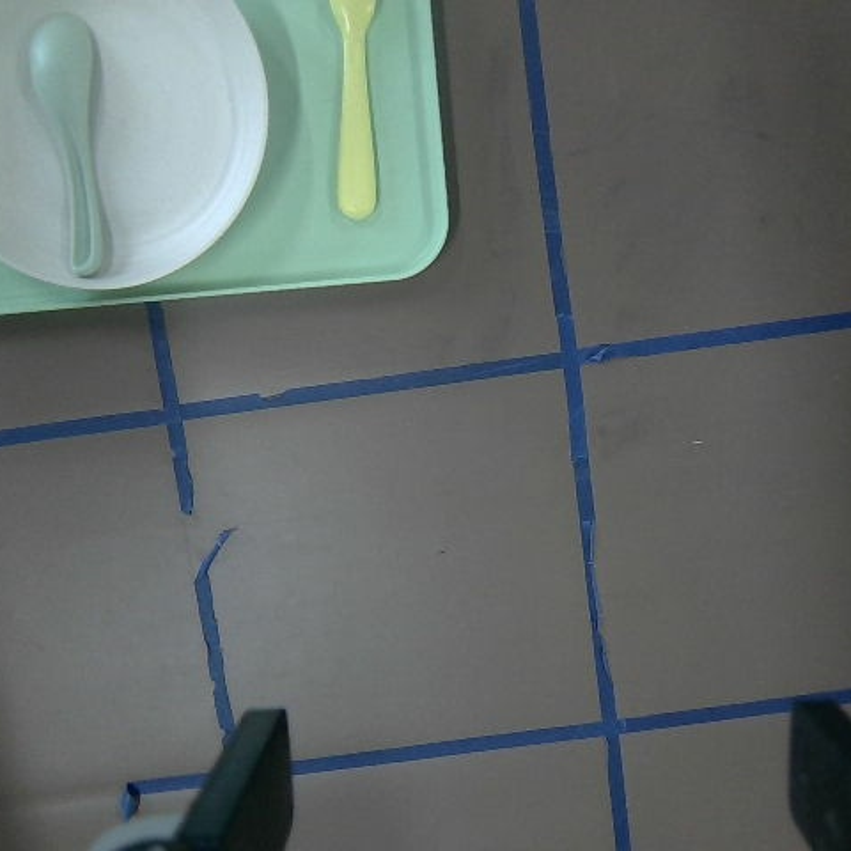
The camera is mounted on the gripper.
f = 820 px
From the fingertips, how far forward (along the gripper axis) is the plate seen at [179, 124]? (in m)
0.338 m

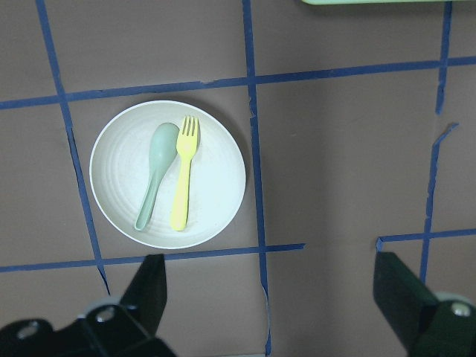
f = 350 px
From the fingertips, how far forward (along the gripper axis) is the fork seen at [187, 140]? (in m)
0.288 m

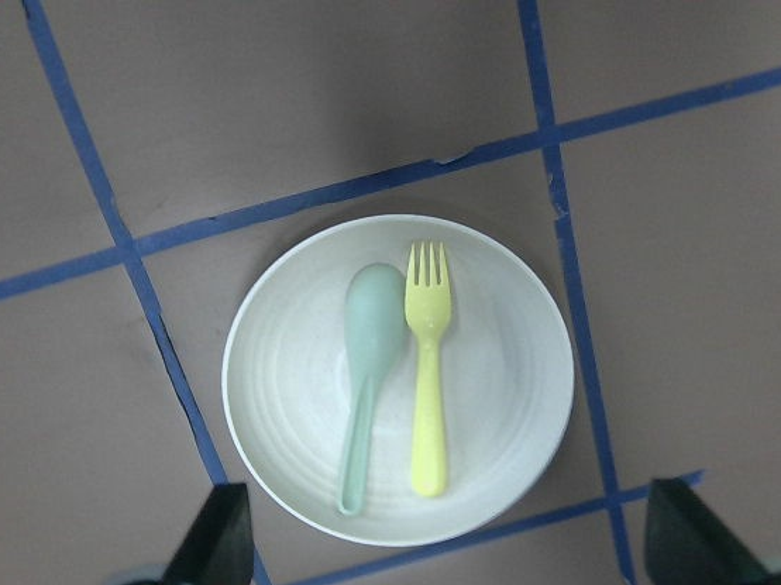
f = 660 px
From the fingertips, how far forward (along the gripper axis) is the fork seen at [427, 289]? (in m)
0.211 m

